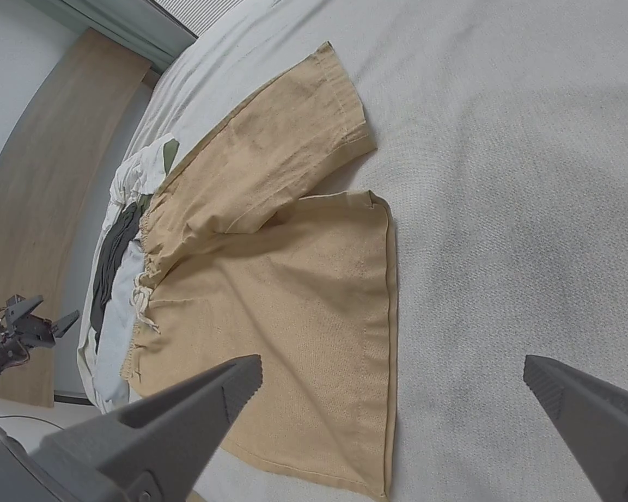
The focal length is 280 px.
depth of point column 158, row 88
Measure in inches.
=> Somewhere near 45.6 in.
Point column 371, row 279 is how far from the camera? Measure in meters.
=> Depth: 0.197 m.
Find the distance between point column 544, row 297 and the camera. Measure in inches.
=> Depth: 4.8 in.
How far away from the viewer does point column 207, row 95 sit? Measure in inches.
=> About 23.7 in from the camera.
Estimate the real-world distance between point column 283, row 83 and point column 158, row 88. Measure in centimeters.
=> ~116.8 cm
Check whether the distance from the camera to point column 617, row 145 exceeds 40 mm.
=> yes
